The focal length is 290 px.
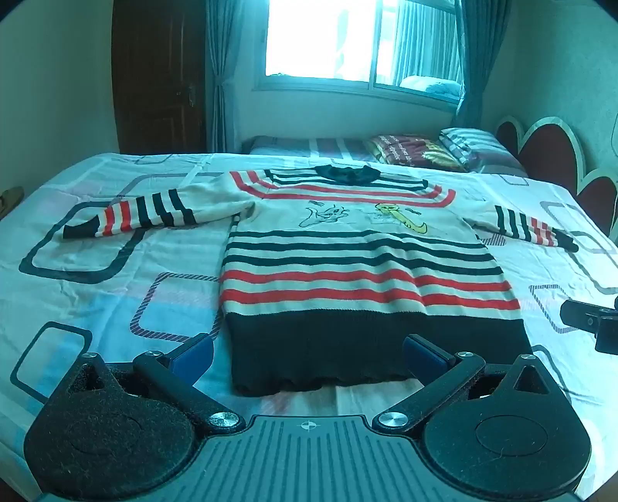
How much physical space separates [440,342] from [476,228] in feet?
1.099

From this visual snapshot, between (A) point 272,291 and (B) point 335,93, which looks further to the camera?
(B) point 335,93

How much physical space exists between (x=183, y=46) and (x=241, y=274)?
213.5 centimetres

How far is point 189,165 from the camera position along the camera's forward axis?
0.676m

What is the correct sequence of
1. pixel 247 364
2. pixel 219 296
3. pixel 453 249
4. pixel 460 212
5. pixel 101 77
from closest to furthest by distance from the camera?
pixel 247 364
pixel 219 296
pixel 453 249
pixel 460 212
pixel 101 77

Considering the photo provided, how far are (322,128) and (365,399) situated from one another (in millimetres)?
2111

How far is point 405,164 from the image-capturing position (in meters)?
1.468

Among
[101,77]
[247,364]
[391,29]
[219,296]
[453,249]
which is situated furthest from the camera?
[391,29]

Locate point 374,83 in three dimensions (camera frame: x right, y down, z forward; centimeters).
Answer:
(50.9, -139.4, 184.4)

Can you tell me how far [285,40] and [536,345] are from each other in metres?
2.314

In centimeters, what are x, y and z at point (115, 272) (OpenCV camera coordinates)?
(-28.1, 0.9, 35.5)

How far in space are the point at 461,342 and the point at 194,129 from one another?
7.351 ft

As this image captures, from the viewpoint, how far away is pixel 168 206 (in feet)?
1.661

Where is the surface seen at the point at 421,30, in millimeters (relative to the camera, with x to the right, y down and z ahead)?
(1288, -2665, 2251)

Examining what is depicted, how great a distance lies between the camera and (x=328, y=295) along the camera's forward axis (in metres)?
0.342

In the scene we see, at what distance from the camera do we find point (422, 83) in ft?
6.915

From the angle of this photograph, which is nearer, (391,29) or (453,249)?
(453,249)

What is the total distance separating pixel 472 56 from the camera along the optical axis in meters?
1.490

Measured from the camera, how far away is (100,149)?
1.715 meters

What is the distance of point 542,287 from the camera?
379 mm

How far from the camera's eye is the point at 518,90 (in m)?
1.522

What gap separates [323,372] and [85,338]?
275 mm

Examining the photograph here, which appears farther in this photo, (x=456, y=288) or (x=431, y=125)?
(x=431, y=125)
